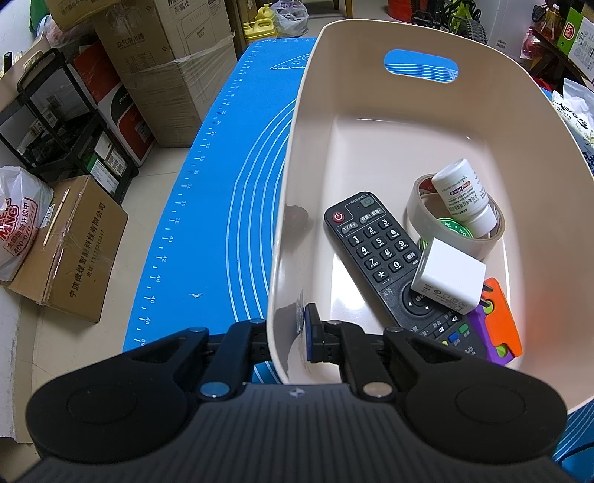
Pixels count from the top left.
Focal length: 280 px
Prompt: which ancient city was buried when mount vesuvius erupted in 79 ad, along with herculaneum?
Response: pompeii

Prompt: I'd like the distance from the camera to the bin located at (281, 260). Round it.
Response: approximately 10 centimetres

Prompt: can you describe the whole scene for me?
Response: a cream bin with a remote, a roll of tape, a white bottle and other small items sits on a blue mat with white markings. a black gripper is at the near edge of the bin. the room around it is cluttered, with cardboard boxes, plastic bags and a black rack on a tiled floor.

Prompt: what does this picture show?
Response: a black gripper is over the edge of a cream plastic bin holding a remote, a roll of tape, a white bottle and a few other small things.

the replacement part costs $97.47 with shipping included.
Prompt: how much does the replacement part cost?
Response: $97.47

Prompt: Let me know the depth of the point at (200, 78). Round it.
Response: approximately 73 centimetres

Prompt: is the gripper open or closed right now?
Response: it looks closed

